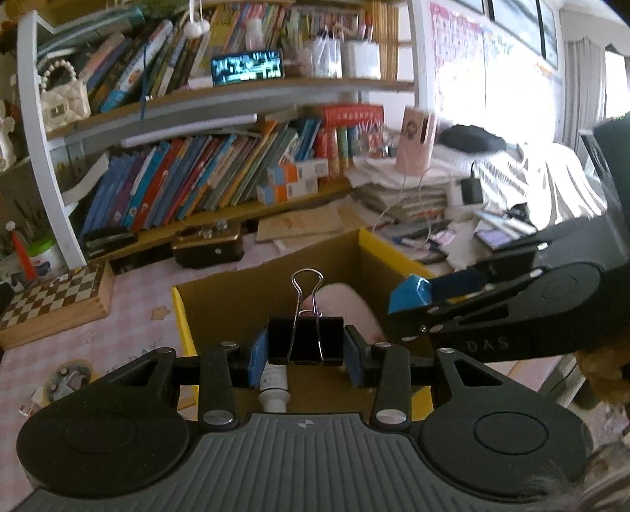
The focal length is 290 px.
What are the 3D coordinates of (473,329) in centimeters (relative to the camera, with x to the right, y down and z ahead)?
(7.0, 2.8, 10.6)

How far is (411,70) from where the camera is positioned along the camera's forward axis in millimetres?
726

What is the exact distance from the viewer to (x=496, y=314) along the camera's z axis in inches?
4.23

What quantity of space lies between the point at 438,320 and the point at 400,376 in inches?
3.02

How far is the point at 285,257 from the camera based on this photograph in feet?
1.080

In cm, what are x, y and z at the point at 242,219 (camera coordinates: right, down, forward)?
(-13.8, -9.5, 64.6)

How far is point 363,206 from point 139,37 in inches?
25.66

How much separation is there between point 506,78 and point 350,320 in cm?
197.3

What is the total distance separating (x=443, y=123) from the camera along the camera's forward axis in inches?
46.07

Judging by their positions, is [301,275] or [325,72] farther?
[325,72]

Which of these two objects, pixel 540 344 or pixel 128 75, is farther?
pixel 128 75

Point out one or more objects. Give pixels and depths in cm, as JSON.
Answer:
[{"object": "black binder clip", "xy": [305, 339], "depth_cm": 13.7}, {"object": "chessboard", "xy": [51, 295], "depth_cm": 39.9}]

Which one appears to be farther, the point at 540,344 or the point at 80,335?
the point at 80,335

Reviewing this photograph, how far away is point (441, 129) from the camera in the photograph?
1.174 metres

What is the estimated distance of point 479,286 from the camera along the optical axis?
174 mm

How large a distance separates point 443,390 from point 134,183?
0.666 metres

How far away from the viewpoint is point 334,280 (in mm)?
375

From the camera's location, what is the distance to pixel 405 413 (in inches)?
2.38
